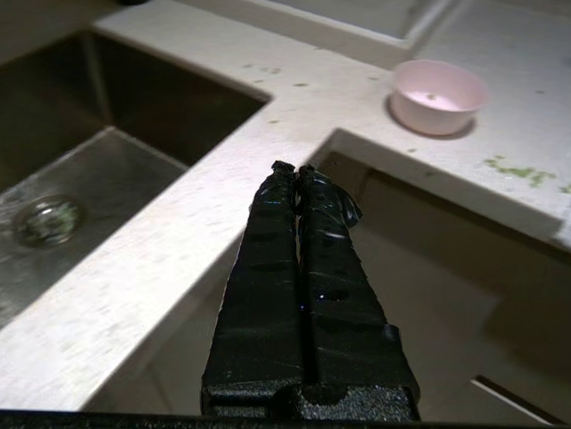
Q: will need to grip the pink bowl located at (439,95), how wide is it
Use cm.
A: Approximately 11.9 centimetres
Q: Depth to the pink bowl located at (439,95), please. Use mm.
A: Approximately 556 millimetres
